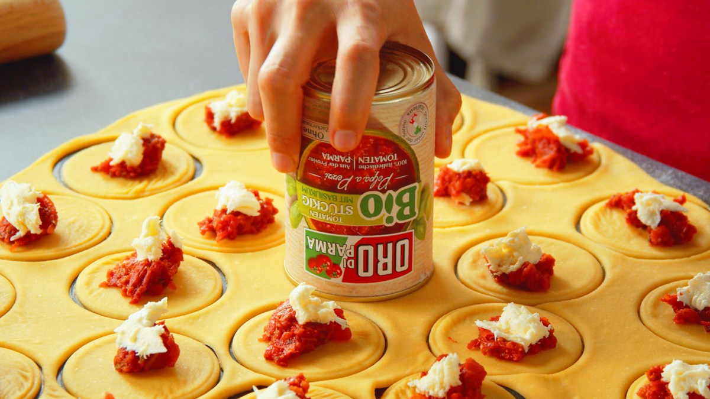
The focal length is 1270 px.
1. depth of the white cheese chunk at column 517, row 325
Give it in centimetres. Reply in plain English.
It's roughly 66.7 cm from the lens.
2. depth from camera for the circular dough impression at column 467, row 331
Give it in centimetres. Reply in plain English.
68.6 cm from the camera.
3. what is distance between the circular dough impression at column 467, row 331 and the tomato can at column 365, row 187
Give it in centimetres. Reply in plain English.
About 9.8 cm apart.
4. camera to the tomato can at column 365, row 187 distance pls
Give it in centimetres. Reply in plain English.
66.3 cm, roughly.
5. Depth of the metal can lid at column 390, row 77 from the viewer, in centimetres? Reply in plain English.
Roughly 66.5 cm.
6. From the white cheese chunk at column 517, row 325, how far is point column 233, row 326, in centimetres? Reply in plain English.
Straight line: 15.2 cm.
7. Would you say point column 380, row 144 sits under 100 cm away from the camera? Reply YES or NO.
YES
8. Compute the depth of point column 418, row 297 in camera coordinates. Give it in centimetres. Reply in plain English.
Its depth is about 71.4 cm.
